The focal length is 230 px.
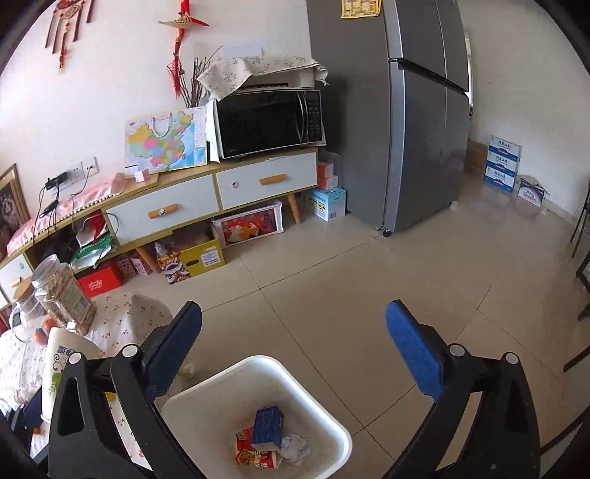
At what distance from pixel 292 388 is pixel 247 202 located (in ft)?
2.613

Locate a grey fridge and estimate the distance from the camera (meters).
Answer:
(417, 111), 0.719 meters

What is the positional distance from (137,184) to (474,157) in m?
2.983

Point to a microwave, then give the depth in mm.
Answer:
[266, 122], 783 mm

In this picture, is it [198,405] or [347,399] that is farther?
[347,399]

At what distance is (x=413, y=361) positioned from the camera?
75mm

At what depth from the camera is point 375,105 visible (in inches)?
30.80

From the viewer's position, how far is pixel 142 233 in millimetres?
762

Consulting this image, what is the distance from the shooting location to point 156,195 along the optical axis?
2.399 ft

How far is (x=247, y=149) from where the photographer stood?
802 mm

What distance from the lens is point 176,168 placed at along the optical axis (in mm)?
862

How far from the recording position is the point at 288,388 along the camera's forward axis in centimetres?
30.2

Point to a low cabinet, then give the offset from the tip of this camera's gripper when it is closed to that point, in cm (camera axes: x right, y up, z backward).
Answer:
[221, 192], offset (-29.6, 23.2, -74.1)

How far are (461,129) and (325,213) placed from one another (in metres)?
1.021

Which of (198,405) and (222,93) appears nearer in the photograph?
(198,405)

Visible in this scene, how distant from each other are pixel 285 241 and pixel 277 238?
4.8cm

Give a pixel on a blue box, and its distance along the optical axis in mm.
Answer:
[268,424], 356 mm

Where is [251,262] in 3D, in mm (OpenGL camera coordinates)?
(-184, -92, -945)

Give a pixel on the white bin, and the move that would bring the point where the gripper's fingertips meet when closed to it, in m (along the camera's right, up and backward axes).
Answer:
[325, 420], offset (0.039, -0.202, -0.101)

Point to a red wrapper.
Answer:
(254,453)

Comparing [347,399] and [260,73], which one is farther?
[260,73]

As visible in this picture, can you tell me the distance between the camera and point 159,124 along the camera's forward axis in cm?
79.0

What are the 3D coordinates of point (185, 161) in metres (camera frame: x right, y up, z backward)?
(-0.476, 0.344, -0.866)
